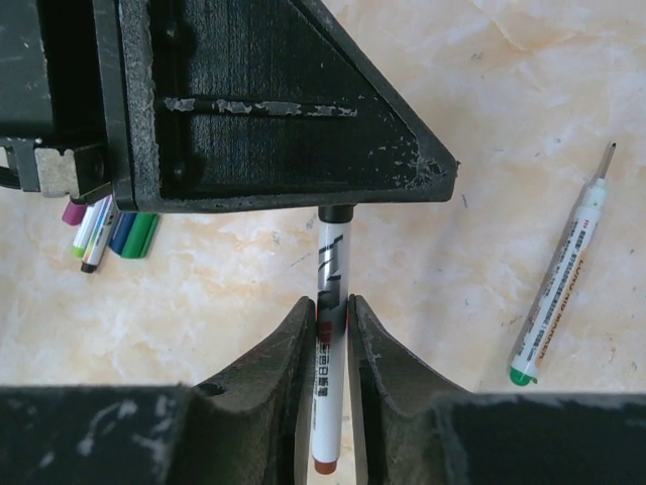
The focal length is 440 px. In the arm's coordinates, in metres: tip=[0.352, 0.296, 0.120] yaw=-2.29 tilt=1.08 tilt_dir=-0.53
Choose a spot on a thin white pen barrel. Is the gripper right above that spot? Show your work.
Thin white pen barrel: at (550, 303)
Where the gripper would land: (395, 313)
Error right in the picture ~ 0.079 m
Error up in the picture ~ 0.004 m
Picture right, in the arm's axes = (cos(yaw), sin(yaw)) = (cos(-2.29), sin(-2.29)) = (-0.659, -0.752)
Picture up, in the arm's axes = (-sin(yaw), cos(yaw)) = (0.752, -0.659)
Move = error right * picture right + error up * picture up = 0.079 * (-0.659, -0.752) + 0.004 * (0.752, -0.659) = (-0.049, -0.062) m
New position = tip + move = (0.352, 0.296) + (-0.049, -0.062) = (0.303, 0.234) m
Length of the move = sqrt((-0.049)**2 + (-0.062)**2) = 0.079 m
Lined up (within 0.02 m)? 0.079 >= 0.02, so no
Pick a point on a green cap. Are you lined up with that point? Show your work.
Green cap: at (140, 236)
Where the gripper would land: (395, 313)
Error right in the picture ~ -0.176 m
Error up in the picture ~ 0.053 m
Picture right, in the arm's axes = (cos(yaw), sin(yaw)) = (cos(-2.29), sin(-2.29)) = (-0.659, -0.752)
Picture up, in the arm's axes = (-sin(yaw), cos(yaw)) = (0.752, -0.659)
Move = error right * picture right + error up * picture up = -0.176 * (-0.659, -0.752) + 0.053 * (0.752, -0.659) = (0.156, 0.097) m
New position = tip + move = (0.352, 0.296) + (0.156, 0.097) = (0.508, 0.393) m
Length of the move = sqrt(0.156**2 + 0.097**2) = 0.184 m
Lined up (within 0.02 m)? 0.184 >= 0.02, so no
